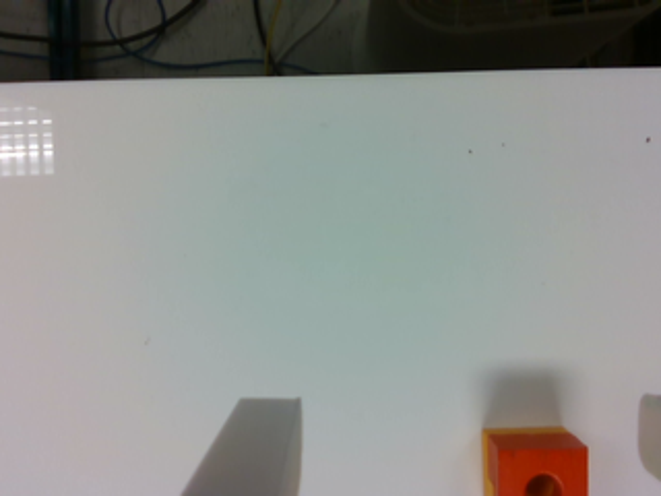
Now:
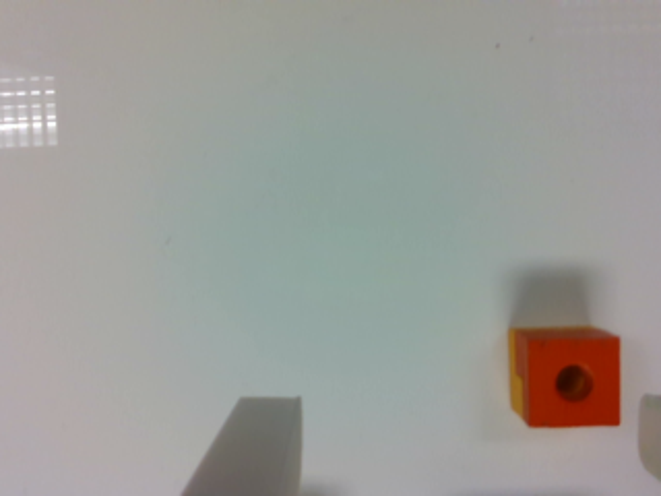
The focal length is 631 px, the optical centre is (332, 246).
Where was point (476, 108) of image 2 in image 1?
[451, 213]
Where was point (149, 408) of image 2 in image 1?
out of view
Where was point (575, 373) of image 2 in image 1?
[545, 480]
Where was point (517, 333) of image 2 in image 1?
[489, 437]
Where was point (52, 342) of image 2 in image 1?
[33, 434]
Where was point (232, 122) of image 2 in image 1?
[214, 223]
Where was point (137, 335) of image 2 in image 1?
[116, 430]
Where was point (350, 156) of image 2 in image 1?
[328, 256]
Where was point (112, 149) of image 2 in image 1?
[96, 248]
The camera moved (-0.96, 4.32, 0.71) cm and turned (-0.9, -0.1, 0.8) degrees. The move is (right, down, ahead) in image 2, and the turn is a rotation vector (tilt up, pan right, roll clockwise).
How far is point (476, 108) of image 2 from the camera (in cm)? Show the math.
Same point in image 1: (451, 213)
Lens distortion: small
Corrected for the turn = (451, 213) rotated by (0.9, 0.1, -0.8) degrees = (452, 201)
Shift in y = 201 - 108 = 93 px
Pixels from centre = 201 - 246 = -45 px
Depth = (focal length × move down - pixels from centre × move ahead) / shift = (631 × 4.32 - (-45) × 0.71) / 93 = (2725.92 - (-31.95)) / 93 = 2757.87 / 93 = 29.7 cm
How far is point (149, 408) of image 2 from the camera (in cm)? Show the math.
Same point in image 1: out of view, so can't triangulate
Depth ≈ 30.8 cm
